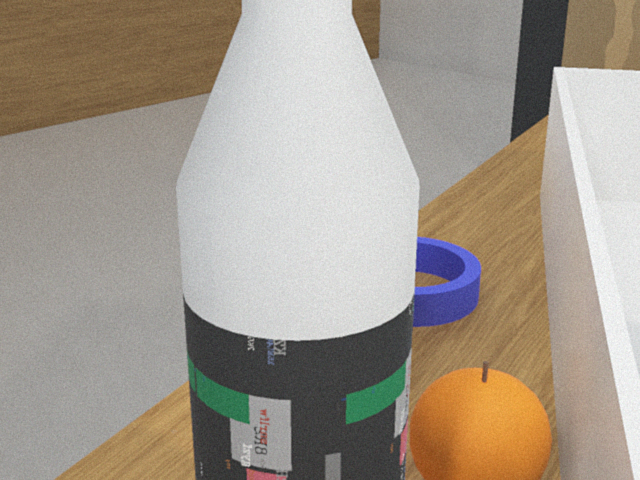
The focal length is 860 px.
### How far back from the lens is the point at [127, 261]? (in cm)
About 239.2 cm

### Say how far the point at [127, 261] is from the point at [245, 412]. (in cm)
About 219.0 cm

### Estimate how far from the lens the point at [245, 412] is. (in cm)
About 26.3 cm

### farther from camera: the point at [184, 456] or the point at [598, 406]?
The point at [184, 456]

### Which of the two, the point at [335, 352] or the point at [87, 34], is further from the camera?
The point at [87, 34]

